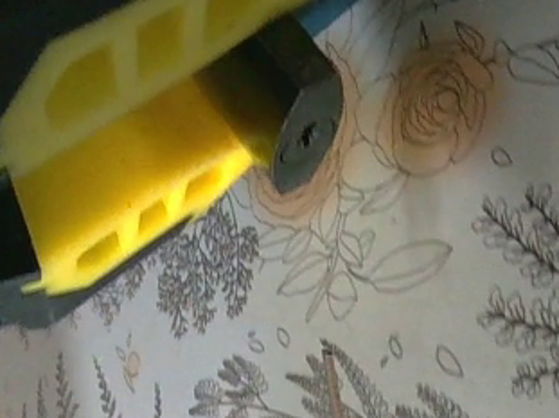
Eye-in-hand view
<question>How far from the camera would you say the spot at pixel (279, 356) is?
[1] 0.16 m [2] 0.54 m [3] 0.24 m [4] 0.36 m</question>
<answer>1</answer>
<question>What distance is the spot at pixel (146, 178) from the camera at?
[1] 0.18 m [2] 0.12 m</question>
<answer>2</answer>
<question>Please determine whether the spot at pixel (450, 160) is closer to the camera than the spot at pixel (166, 348).
[1] No [2] Yes</question>
<answer>2</answer>
<question>The spot at pixel (329, 268) — depth?
[1] 0.15 m [2] 0.22 m [3] 0.33 m</question>
<answer>1</answer>
<question>Give the depth of the spot at pixel (266, 130) relative to the camera.
[1] 0.05 m [2] 0.11 m</question>
<answer>2</answer>
<question>What depth does the camera see the spot at pixel (4, 352) at?
[1] 0.69 m [2] 0.46 m [3] 0.30 m [4] 1.04 m</question>
<answer>3</answer>
<question>How long would a straight line from the spot at pixel (279, 356) to the spot at pixel (146, 178) be?
[1] 0.06 m [2] 0.04 m</question>
<answer>1</answer>
